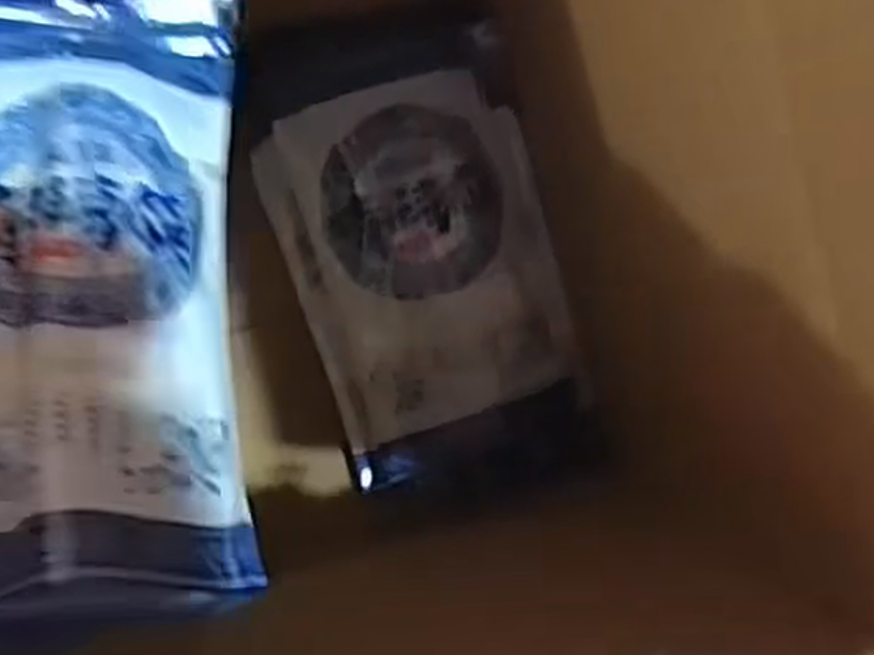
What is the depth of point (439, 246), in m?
0.741
